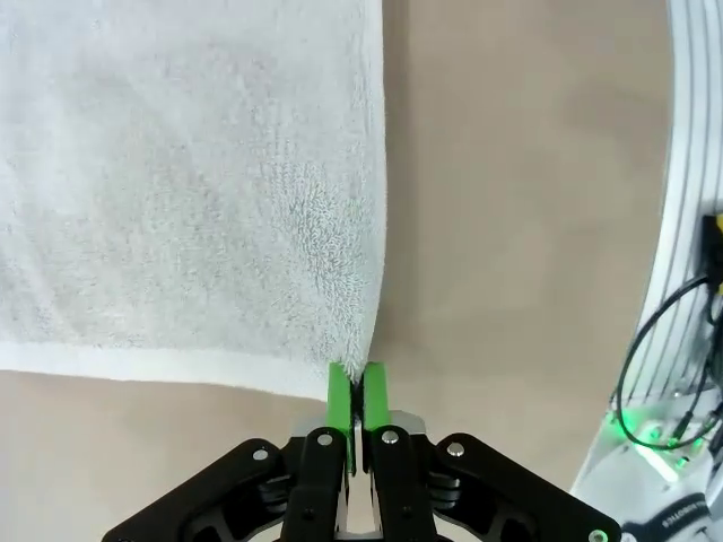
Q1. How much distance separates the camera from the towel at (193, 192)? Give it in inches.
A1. 5.6 in

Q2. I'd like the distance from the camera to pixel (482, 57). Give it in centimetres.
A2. 13.6 cm

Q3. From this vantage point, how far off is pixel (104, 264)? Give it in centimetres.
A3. 15.1 cm

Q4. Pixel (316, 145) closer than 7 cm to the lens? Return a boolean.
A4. False

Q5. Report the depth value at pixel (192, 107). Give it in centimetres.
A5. 13.2 cm

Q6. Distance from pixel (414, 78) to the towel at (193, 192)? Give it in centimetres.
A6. 9.2 cm

